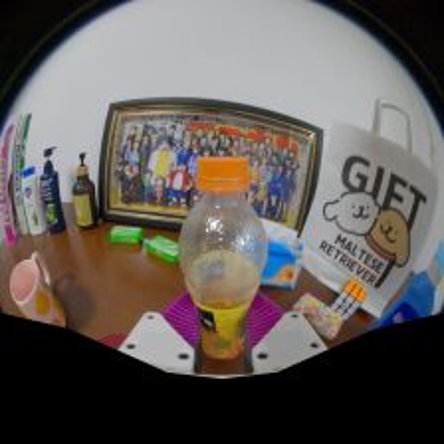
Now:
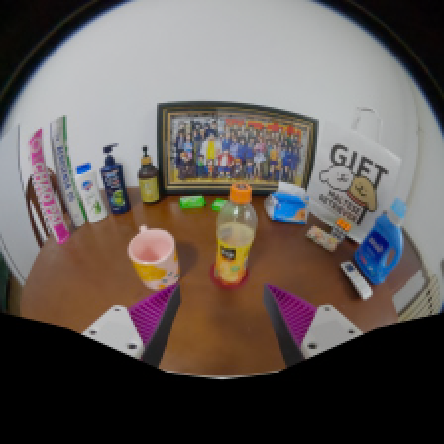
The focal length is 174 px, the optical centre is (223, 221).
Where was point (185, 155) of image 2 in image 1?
[129, 170]
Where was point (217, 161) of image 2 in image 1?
[168, 181]
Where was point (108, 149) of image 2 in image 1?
[48, 153]
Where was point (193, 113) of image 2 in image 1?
[148, 115]
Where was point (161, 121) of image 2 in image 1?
[110, 125]
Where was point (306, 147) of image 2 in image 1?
[304, 169]
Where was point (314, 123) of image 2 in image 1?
[317, 134]
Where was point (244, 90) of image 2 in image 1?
[221, 87]
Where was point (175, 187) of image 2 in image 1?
[116, 212]
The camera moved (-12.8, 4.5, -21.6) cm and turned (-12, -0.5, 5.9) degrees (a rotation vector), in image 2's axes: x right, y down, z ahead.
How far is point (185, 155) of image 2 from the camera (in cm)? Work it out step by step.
In image 1: (129, 170)
Lens distortion: too large to triangulate
Depth by eye: about 59.4 cm
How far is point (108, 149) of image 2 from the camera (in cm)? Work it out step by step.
In image 1: (48, 153)
Lens distortion: too large to triangulate
Depth by eye: about 40.5 cm
